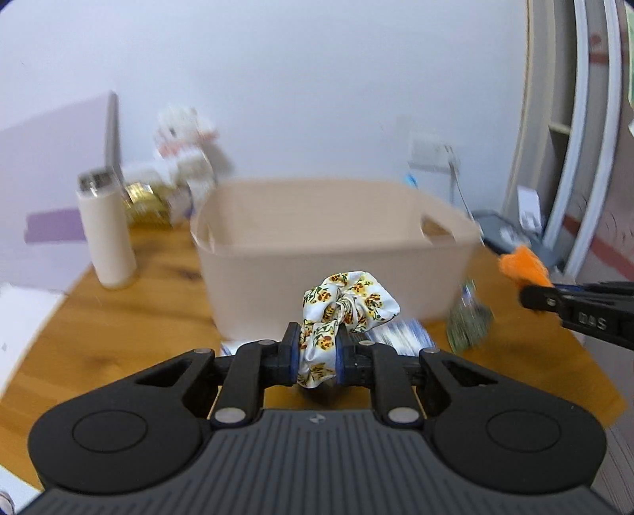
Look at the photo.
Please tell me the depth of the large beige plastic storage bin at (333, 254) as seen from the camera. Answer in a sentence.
Relative to the camera, the large beige plastic storage bin at (333, 254) sits at a depth of 0.227 metres.

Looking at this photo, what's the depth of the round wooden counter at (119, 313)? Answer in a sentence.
The round wooden counter at (119, 313) has a depth from the camera of 0.300 metres.

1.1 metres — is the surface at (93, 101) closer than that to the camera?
yes

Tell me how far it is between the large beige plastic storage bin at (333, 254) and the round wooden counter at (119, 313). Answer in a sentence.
The Euclidean distance from the large beige plastic storage bin at (333, 254) to the round wooden counter at (119, 313) measures 0.276 metres.

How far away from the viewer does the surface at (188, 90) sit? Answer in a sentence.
The surface at (188, 90) has a depth from the camera of 0.587 metres.

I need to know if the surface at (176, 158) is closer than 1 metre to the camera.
yes

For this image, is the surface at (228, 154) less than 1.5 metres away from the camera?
yes

